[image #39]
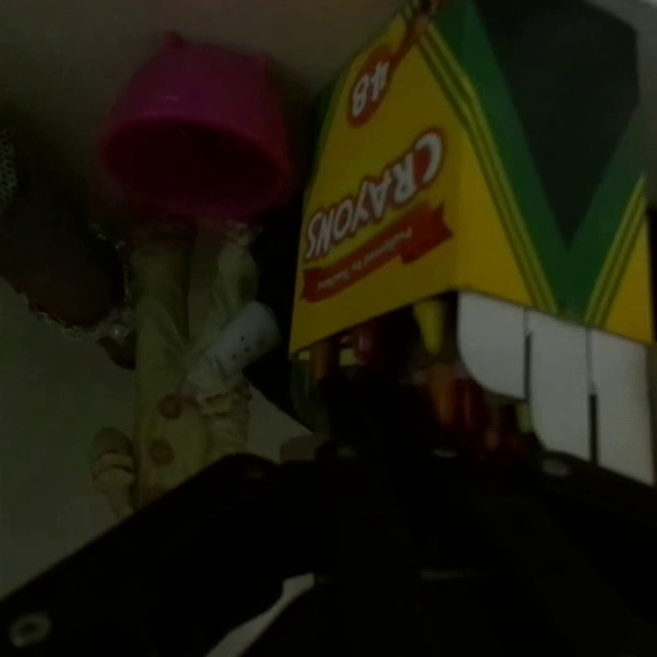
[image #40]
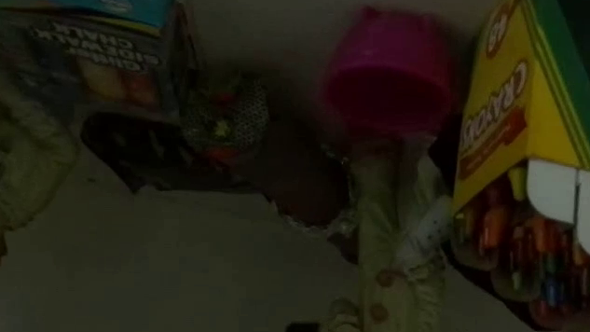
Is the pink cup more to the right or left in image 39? Left.
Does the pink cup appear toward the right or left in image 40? Right.
